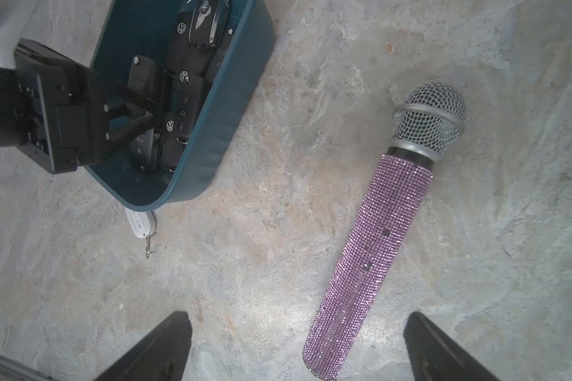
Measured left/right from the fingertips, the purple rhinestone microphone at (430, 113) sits 0.091 m to the right.
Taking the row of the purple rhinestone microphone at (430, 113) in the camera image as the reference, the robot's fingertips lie below it.
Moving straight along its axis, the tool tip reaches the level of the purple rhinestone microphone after 0.098 m.
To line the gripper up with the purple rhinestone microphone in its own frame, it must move 0.063 m up.
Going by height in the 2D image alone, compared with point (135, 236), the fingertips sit lower.
